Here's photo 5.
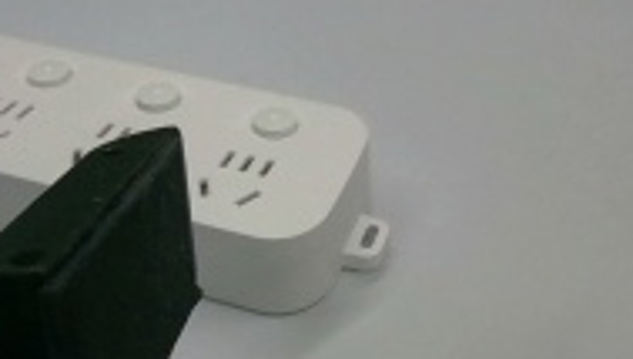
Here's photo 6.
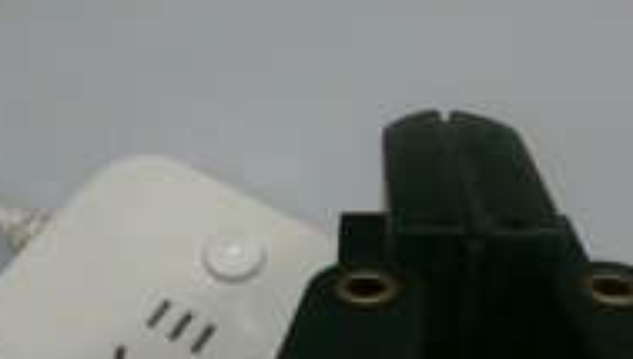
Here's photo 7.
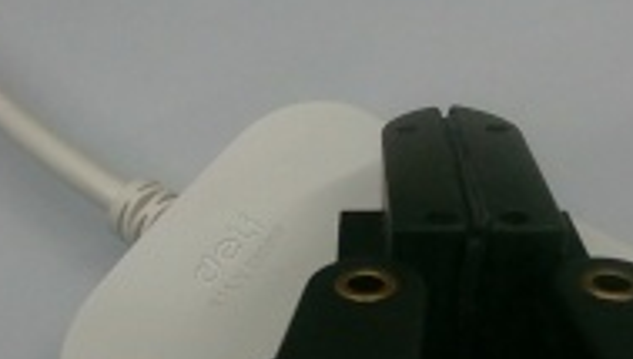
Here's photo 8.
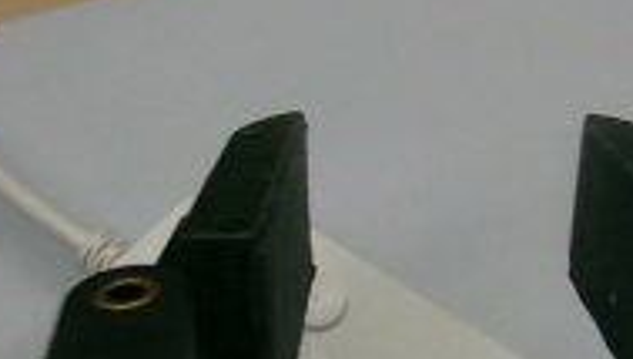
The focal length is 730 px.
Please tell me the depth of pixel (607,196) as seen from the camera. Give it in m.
0.093

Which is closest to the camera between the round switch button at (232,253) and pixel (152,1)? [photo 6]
round switch button at (232,253)

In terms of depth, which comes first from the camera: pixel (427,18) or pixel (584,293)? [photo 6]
pixel (584,293)

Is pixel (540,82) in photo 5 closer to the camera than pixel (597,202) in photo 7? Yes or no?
No.

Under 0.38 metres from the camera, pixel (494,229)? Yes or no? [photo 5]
Yes.

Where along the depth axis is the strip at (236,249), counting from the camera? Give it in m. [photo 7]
0.119

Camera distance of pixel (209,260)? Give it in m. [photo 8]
0.081

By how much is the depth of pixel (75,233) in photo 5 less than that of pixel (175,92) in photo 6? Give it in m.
0.179

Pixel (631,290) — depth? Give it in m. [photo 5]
0.223

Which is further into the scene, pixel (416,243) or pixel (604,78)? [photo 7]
pixel (604,78)

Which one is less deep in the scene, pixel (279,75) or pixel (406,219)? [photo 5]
pixel (406,219)

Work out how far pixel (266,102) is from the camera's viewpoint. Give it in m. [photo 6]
0.255

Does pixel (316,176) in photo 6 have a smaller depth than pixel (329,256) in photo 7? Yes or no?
No.

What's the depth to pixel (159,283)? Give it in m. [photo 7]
0.118

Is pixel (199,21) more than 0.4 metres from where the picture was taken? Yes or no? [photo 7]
No.

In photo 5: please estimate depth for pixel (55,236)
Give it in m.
0.080

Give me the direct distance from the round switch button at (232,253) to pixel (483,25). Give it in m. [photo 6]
0.146

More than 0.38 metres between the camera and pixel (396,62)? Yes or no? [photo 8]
No.

